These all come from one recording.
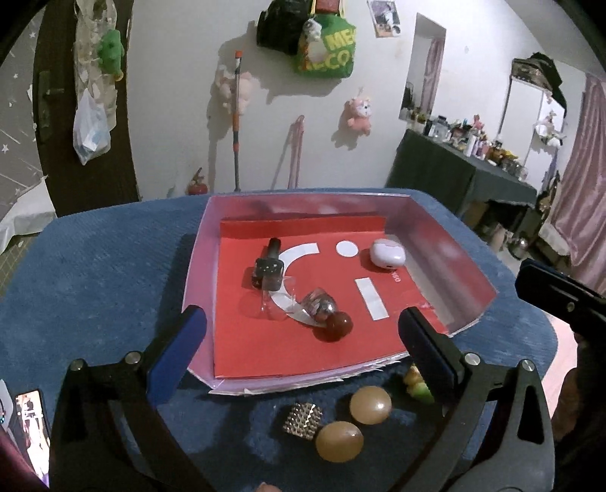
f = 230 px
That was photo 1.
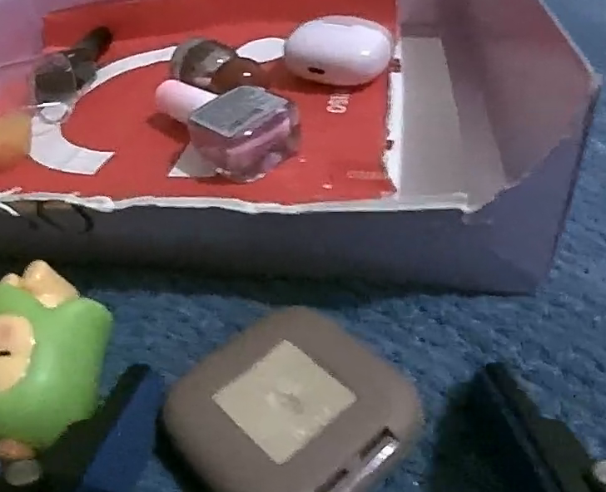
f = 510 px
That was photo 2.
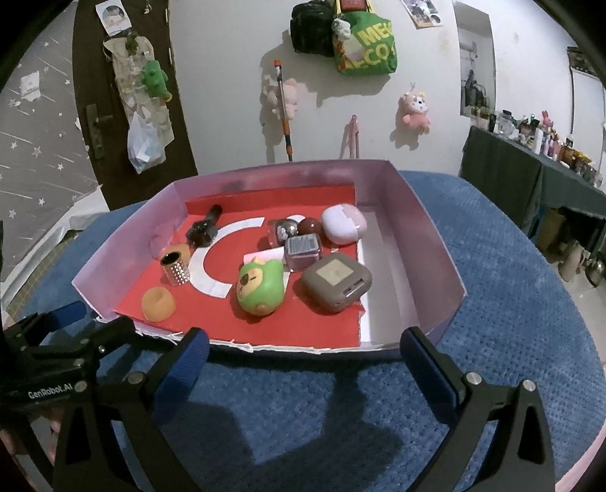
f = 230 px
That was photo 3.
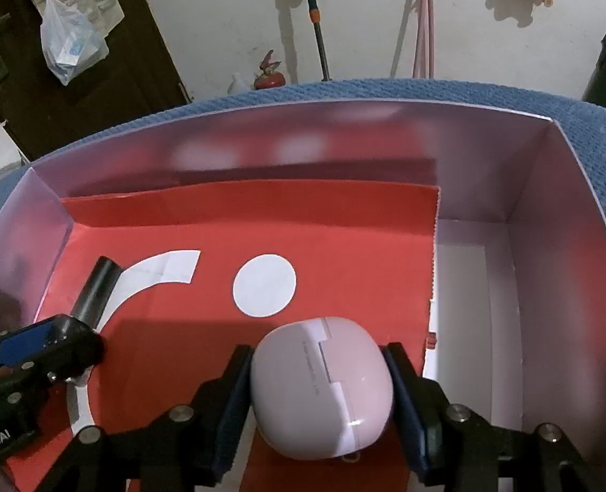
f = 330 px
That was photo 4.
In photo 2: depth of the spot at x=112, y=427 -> ~88 millimetres
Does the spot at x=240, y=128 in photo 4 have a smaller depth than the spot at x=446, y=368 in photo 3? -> nope
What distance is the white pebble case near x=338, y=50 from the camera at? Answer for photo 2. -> ~223 millimetres
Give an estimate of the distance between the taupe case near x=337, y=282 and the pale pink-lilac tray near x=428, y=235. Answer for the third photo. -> ~78 millimetres
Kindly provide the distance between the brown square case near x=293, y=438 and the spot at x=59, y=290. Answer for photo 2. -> ~70 millimetres
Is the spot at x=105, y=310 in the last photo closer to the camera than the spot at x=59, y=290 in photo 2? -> nope
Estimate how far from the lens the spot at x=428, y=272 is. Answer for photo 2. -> ~137 millimetres
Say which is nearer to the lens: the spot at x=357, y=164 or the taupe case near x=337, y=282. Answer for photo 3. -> the taupe case near x=337, y=282
